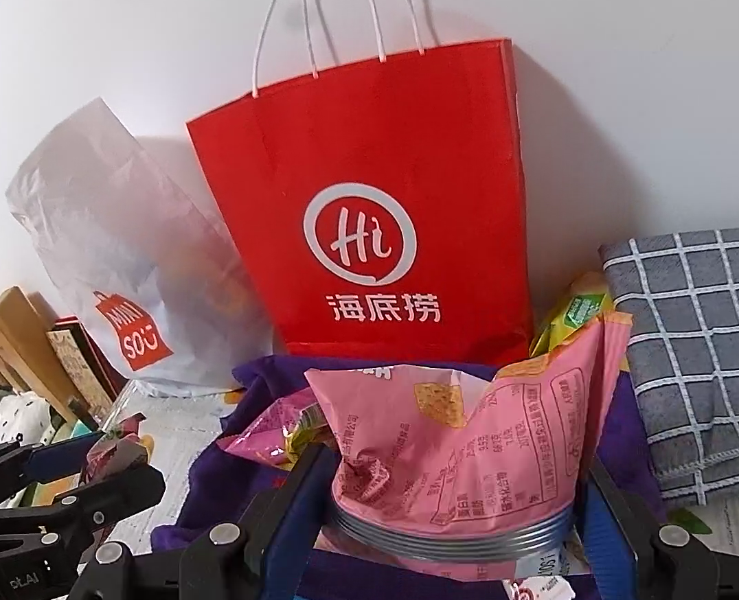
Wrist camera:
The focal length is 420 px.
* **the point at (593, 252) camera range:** 36 centimetres.
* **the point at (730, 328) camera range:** 25 centimetres.
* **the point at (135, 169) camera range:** 33 centimetres.
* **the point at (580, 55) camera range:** 26 centimetres.
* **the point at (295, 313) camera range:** 37 centimetres.
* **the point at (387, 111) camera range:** 24 centimetres.
